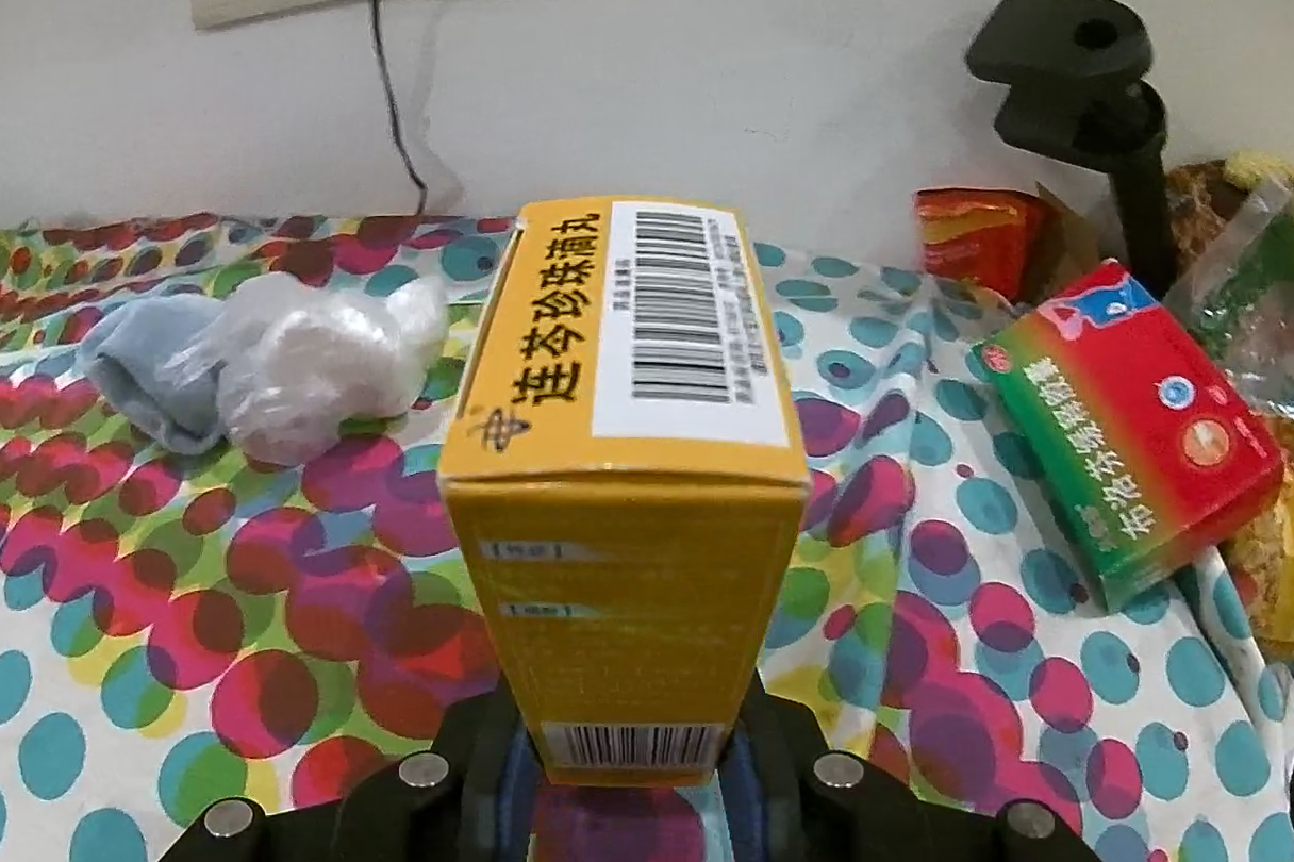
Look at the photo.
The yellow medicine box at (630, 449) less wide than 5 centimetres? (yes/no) yes
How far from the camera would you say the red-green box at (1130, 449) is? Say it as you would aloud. sixteen centimetres
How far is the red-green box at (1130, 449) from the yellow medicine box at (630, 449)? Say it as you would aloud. nineteen centimetres
